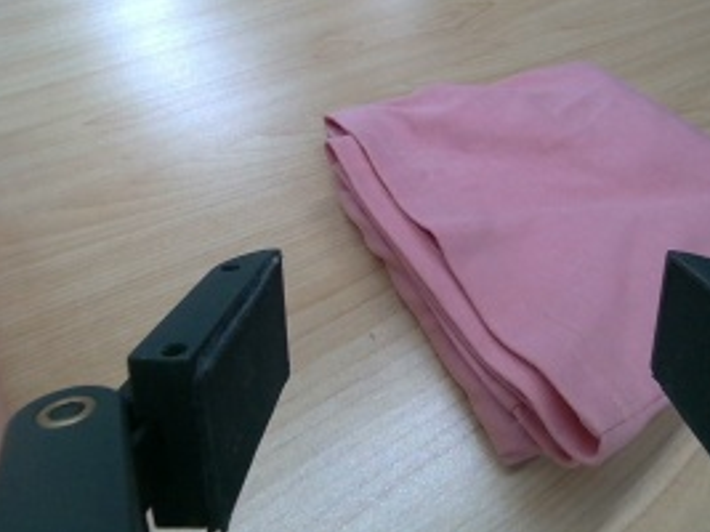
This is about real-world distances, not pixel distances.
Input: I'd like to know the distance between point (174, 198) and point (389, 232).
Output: I get 106mm.
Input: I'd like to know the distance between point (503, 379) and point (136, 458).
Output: I get 118mm.
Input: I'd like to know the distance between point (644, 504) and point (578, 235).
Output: I get 90mm.
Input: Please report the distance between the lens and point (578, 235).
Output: Looks like 200mm.
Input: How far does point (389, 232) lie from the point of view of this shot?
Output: The depth is 209mm.
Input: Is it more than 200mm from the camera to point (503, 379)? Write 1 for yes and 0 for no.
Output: 0
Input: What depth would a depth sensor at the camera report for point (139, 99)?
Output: Roughly 311mm.
